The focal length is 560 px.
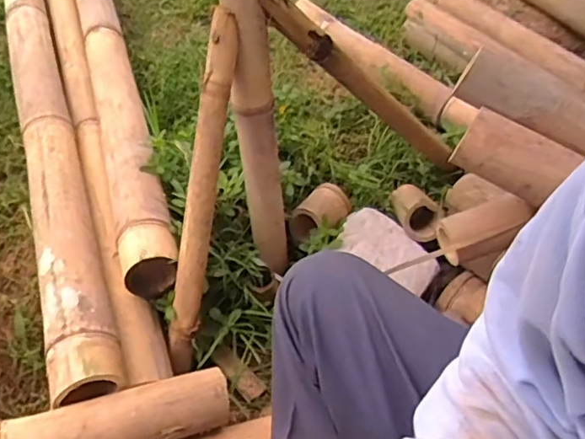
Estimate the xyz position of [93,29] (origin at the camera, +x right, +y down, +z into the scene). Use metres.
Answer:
(-0.433, -0.414, 1.224)

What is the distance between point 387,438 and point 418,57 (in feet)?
3.511

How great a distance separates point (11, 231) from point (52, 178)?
0.569ft

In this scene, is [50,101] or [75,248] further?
[50,101]

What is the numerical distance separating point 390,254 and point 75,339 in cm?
51.7

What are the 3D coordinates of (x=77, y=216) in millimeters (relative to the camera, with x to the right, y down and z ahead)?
(-324, -4, 857)

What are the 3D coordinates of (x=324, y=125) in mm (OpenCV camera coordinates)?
(66, -196, 1164)

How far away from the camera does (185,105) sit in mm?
1224

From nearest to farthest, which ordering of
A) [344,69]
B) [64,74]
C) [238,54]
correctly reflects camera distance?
[238,54], [344,69], [64,74]

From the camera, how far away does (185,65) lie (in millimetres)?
1304

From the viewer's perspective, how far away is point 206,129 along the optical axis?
2.334ft

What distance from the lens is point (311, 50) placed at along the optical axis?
752 millimetres

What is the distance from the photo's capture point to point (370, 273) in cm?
55.7

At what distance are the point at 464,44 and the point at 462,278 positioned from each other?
0.652 m

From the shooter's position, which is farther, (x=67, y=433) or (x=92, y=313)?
(x=92, y=313)

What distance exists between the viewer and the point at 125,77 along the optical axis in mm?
1093

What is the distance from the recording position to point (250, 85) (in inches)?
29.11

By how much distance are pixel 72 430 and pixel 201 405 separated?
145mm

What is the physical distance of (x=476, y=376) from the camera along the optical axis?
1.411ft

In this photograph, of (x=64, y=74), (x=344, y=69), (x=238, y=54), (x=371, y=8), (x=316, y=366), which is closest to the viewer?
(x=316, y=366)

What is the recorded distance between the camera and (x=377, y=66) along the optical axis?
1.156 meters

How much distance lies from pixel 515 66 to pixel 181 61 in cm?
77.4

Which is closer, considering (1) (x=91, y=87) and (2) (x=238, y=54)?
(2) (x=238, y=54)
